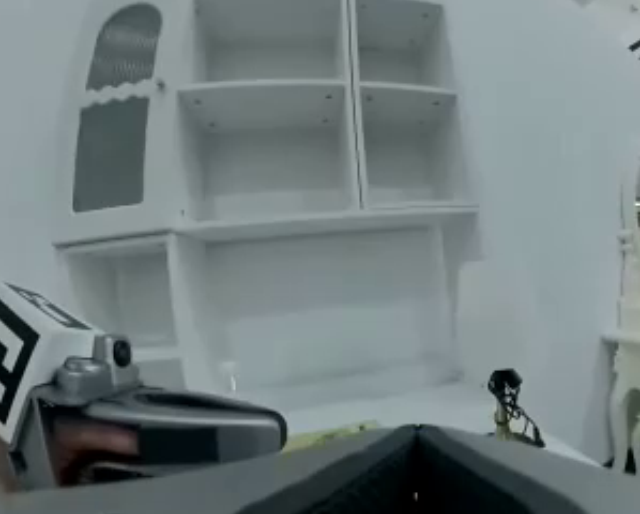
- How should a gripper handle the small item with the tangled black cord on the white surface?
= Grip it gently, without snagging the cord.
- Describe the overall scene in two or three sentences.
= A white shelving unit with open compartments stands against a pale wall, above a white surface. Dark and metallic gripper parts fill the lower foreground, with a black-and-white patterned marker at the left. Part of an ornate white piece of furniture shows at the right edge.
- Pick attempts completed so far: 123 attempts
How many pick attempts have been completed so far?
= 123 attempts
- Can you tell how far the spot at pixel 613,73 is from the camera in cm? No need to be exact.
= 106
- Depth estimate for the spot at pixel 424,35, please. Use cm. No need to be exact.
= 91
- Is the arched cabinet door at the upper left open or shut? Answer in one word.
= Shut
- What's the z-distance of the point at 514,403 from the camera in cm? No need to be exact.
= 48
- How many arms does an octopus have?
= Eight arms
